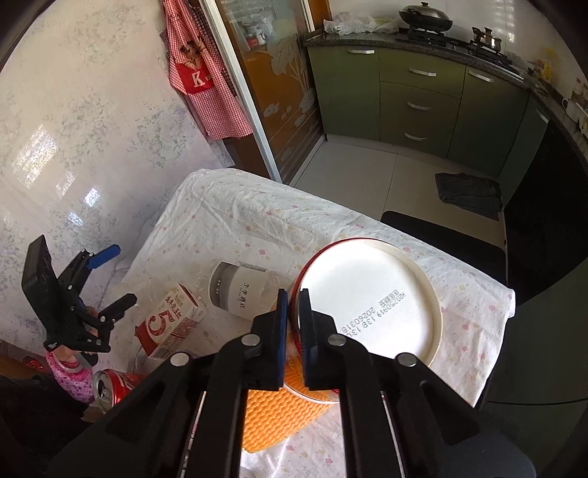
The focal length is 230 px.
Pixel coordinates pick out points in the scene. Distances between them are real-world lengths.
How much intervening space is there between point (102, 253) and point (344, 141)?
1.56 meters

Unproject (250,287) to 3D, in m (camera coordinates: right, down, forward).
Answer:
(-0.046, 0.050, 0.242)

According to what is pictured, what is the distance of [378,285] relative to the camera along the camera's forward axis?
0.479 ft

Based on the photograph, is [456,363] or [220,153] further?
[220,153]

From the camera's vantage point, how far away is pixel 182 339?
0.28 meters

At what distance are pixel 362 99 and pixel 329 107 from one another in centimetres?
24.4

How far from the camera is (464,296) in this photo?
0.678 feet

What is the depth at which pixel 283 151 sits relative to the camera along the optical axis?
1157 mm

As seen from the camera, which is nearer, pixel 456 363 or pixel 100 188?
pixel 456 363

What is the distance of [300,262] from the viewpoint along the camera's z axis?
0.30 meters

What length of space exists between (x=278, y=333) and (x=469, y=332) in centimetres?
25.0

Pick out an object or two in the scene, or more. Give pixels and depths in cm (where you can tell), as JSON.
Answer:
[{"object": "orange mesh sponge", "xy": [275, 415]}, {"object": "red instant-noodle cup", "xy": [367, 312], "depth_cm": 13.5}, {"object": "red soda can", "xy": [113, 386]}]

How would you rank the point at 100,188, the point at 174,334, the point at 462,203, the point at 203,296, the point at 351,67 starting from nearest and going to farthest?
the point at 174,334 → the point at 203,296 → the point at 100,188 → the point at 351,67 → the point at 462,203

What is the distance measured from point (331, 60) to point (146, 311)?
1377mm

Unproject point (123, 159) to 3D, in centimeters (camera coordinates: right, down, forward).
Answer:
(-68.0, -33.3, 68.4)

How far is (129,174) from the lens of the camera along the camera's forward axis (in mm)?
734

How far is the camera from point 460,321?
20.0cm

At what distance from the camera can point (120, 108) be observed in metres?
0.57
